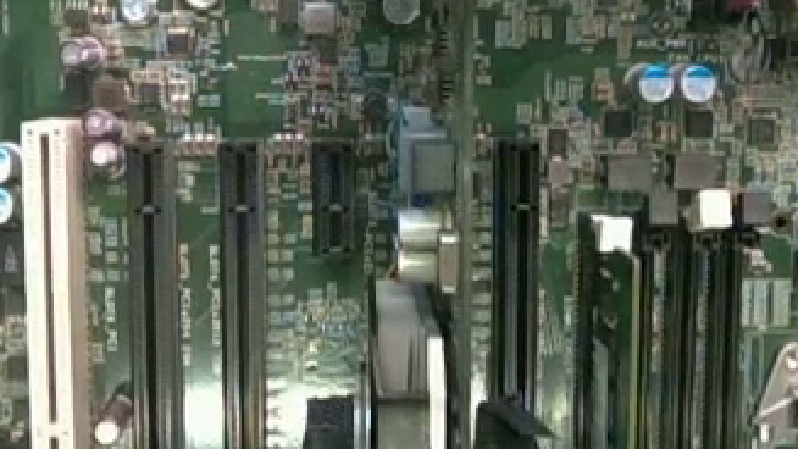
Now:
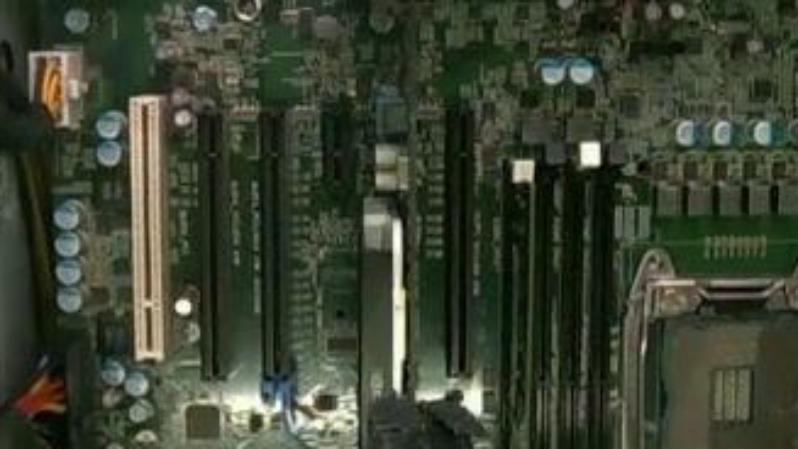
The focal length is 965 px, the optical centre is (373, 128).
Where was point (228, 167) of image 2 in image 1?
[174, 224]
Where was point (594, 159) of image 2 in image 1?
[722, 217]
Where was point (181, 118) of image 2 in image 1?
[103, 153]
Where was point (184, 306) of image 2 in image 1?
[108, 430]
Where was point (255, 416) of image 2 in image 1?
out of view
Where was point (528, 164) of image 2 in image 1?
[623, 224]
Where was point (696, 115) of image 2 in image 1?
out of view
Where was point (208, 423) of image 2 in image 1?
out of view
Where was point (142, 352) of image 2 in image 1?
out of view
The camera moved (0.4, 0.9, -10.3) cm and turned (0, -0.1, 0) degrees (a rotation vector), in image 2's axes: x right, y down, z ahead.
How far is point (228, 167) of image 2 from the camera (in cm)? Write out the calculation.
Match in image 1: (174, 224)
Lens distortion: small
Without the rotation = (174, 224) rotated by (0, 0.1, 0) degrees = (176, 224)
Shift in y = 224 - 167 = 57 px
Pixels from centre = 224 - 128 = 96 px
Depth = (focal length × move down - pixels from centre × move ahead) / shift = (965 × 0.9 - 96 × (-10.3)) / 57 = (868.5 - (-988.8)) / 57 = 1857.3 / 57 = 32.6 cm
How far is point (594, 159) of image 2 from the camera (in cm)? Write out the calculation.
Match in image 1: (722, 217)
Lens distortion: small
Without the rotation = (722, 217) rotated by (0, 0.1, 0) degrees = (724, 217)
Shift in x = 724 - 594 = 130 px
Pixels from centre = 724 - 373 = 351 px
Depth = (focal length × move right - pixels from centre × move ahead) / shift = (965 × 0.4 - 351 × (-10.3)) / 130 = (386 - (-3615.3)) / 130 = 4001.3 / 130 = 30.8 cm
